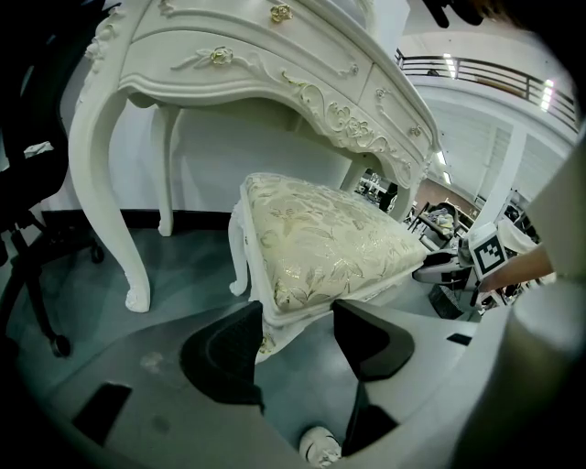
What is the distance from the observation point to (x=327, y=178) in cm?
76.9

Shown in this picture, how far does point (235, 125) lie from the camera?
16.95 inches

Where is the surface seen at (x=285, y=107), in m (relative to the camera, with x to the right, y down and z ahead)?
(-0.043, -0.484, 0.411)

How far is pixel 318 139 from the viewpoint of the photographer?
1.763ft

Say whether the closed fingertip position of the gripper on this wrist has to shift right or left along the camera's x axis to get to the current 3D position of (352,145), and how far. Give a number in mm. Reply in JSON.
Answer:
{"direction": "right", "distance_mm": 111}

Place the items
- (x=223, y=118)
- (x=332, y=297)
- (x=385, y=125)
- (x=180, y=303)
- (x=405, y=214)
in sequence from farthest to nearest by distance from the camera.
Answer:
(x=405, y=214) > (x=223, y=118) > (x=180, y=303) > (x=385, y=125) > (x=332, y=297)

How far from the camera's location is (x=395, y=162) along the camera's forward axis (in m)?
0.312

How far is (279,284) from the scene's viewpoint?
0.269ft

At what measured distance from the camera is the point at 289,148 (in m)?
0.582

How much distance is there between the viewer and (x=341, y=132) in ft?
0.726

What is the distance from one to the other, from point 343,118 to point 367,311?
11.82 inches

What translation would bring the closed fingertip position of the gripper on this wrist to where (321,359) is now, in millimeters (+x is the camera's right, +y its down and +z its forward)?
(72, 339, 238)

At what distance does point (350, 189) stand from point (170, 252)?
0.976 m

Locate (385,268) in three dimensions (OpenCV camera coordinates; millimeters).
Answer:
(83, 31, 115)

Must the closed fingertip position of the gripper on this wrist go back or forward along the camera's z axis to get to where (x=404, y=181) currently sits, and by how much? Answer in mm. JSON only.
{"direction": "forward", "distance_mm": 254}

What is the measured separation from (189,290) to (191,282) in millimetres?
36

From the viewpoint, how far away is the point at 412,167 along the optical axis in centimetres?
33.4

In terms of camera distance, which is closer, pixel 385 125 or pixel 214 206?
pixel 385 125

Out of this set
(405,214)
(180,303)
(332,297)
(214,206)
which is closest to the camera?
(332,297)

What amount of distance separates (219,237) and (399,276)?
71.9 cm

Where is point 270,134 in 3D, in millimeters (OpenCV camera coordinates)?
(-111, -433, 506)

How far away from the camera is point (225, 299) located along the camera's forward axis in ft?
1.389

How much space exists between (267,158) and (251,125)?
0.511 ft

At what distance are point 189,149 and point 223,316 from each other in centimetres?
65.1

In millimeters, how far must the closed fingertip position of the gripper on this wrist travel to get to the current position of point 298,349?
393

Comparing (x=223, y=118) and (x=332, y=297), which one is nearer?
(x=332, y=297)

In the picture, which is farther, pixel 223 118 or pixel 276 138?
pixel 276 138
